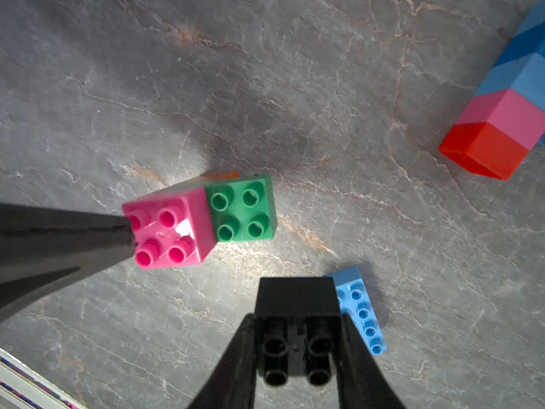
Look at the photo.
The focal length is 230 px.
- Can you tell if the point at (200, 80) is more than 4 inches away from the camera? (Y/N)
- Y.
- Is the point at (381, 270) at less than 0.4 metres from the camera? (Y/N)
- Y.
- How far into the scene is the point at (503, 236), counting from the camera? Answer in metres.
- 0.161 metres.
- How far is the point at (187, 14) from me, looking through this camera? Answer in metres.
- 0.155 metres.
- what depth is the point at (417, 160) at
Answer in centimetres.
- 15.6 centimetres.
